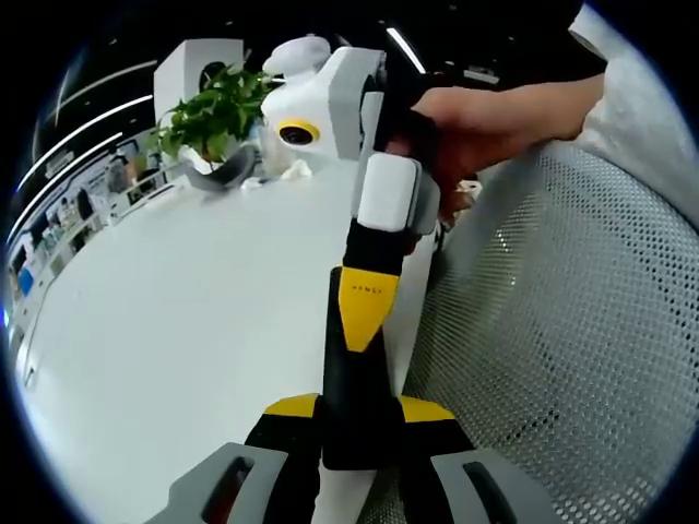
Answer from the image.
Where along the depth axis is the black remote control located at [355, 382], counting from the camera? About 11.4 centimetres from the camera.
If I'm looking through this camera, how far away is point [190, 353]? Point [190, 353] sits about 14.1 centimetres away.
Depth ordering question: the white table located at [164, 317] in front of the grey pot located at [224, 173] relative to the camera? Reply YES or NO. YES.
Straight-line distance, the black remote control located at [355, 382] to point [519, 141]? The distance is about 17.7 centimetres.
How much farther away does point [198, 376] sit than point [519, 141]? Close to 2.6 centimetres.
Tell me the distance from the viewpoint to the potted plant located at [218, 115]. About 34.0 centimetres.
